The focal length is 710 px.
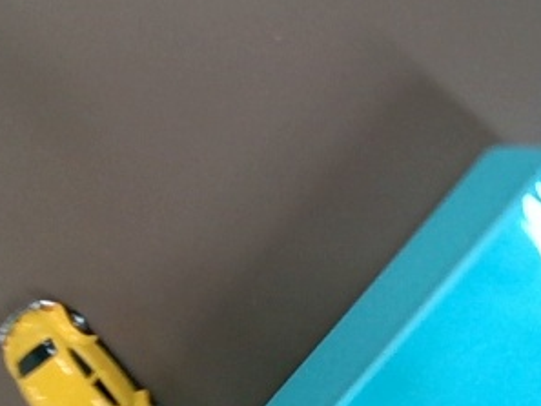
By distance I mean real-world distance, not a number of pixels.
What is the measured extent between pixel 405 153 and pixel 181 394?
0.605ft

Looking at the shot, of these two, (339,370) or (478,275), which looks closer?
(339,370)

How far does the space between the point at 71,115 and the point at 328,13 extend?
0.145 m

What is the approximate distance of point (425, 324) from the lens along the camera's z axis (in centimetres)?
39.7

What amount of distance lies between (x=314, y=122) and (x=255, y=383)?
0.494ft

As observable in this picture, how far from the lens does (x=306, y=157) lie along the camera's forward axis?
1.243 feet

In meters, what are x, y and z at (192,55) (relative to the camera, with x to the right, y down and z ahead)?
(-0.041, -0.077, 0.368)

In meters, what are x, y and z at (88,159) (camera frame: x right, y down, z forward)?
(-0.098, -0.023, 0.375)

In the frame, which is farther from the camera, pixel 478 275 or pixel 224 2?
pixel 478 275

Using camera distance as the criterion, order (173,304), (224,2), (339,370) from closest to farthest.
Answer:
(339,370) → (224,2) → (173,304)

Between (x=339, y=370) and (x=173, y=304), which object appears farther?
(x=173, y=304)

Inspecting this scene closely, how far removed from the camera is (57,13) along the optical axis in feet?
1.186

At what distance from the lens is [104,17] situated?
36.3cm

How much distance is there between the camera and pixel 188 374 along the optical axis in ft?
1.309

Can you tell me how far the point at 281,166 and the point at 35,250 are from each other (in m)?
0.143

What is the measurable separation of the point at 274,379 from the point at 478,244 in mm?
162

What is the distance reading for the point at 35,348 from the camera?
0.369m

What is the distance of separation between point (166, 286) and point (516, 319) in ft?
0.642

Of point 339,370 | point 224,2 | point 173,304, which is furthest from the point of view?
point 173,304

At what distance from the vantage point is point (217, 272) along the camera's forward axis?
15.30 inches

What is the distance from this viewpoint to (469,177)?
374mm

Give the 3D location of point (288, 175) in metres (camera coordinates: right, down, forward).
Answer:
(0.009, -0.015, 0.380)

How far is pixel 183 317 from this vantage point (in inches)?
15.47
